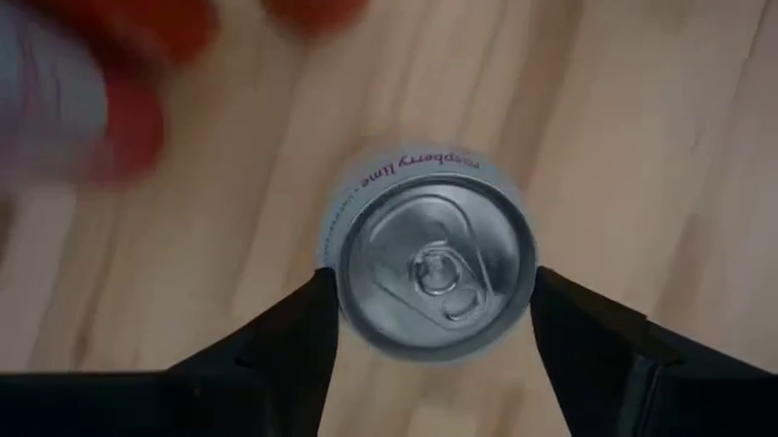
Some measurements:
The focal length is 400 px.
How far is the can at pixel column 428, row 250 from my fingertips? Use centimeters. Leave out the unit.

1.1

